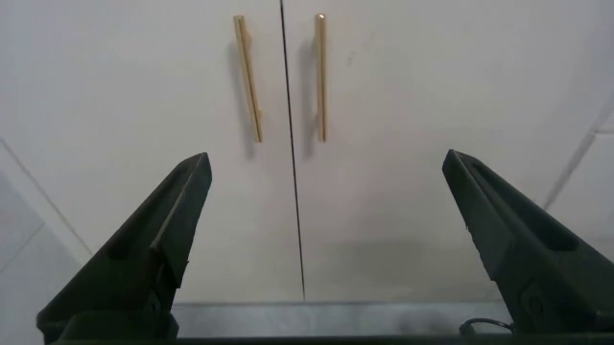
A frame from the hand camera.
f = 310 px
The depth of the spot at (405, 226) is 0.540 metres.
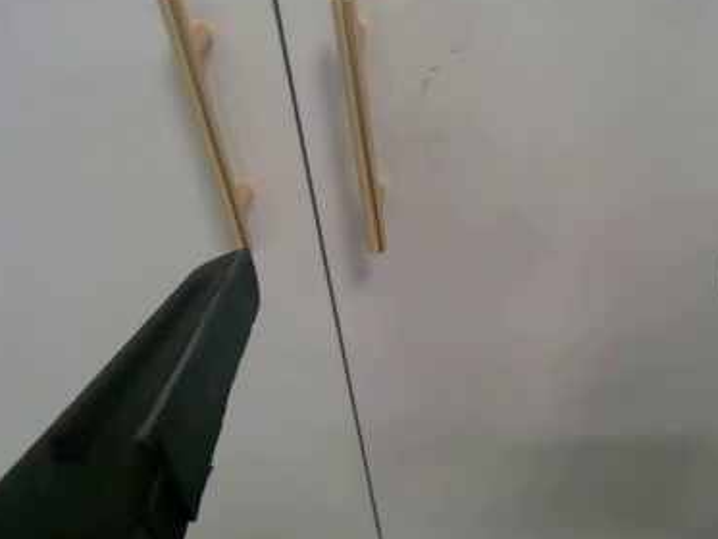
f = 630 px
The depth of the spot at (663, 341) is 0.420 metres.
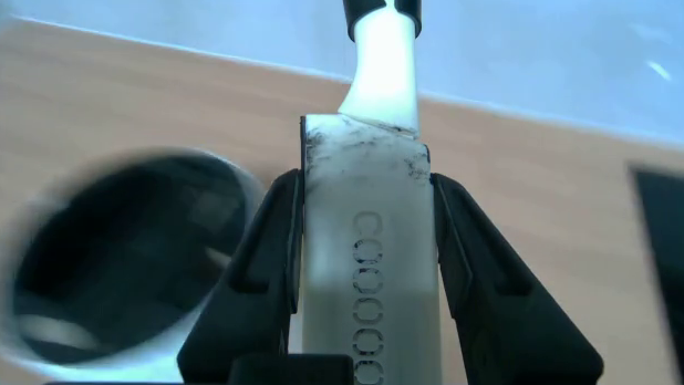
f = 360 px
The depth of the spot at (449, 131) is 0.586 metres.
